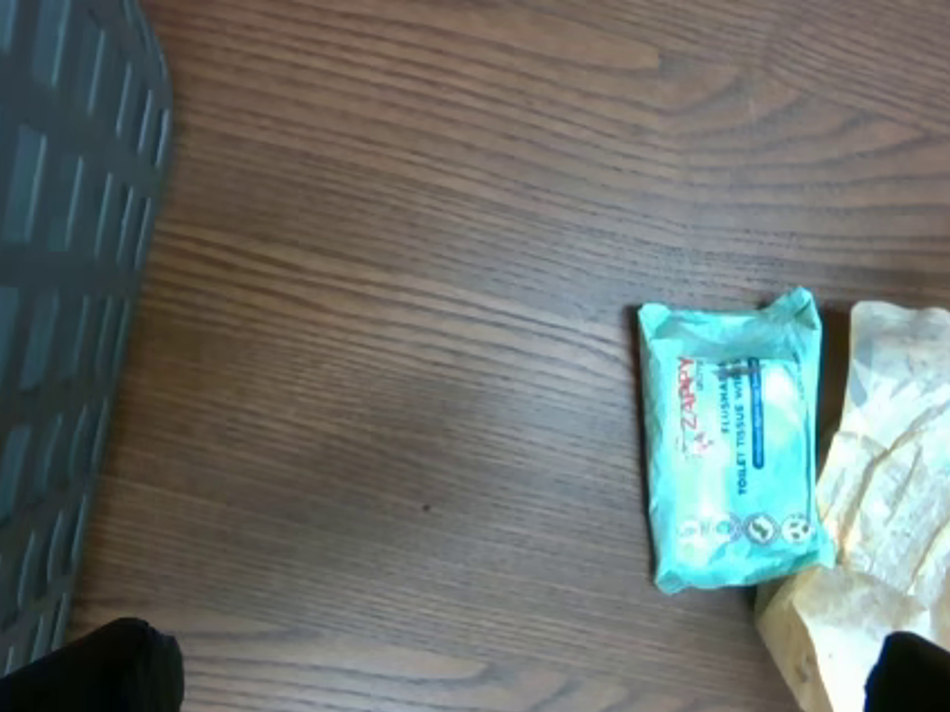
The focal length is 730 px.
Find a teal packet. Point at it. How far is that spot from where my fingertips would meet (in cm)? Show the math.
Where the fingertips would meet: pixel (511, 665), depth ≈ 9.5 cm
Teal packet: pixel (731, 360), depth ≈ 30.6 cm
Forward = object depth − fingertip depth = 30.6 − 9.5 = 21.1 cm
Right of the fingertips ≈ 9.0 cm
Down from the fingertips ≈ -5.3 cm
Distance = √(forward² + right² + down²) = √(21.1² + 9.0² + (-5.3)²) = 23.5 cm
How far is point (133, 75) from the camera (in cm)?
23.4
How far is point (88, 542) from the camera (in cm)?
30.8
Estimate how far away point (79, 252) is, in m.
0.223
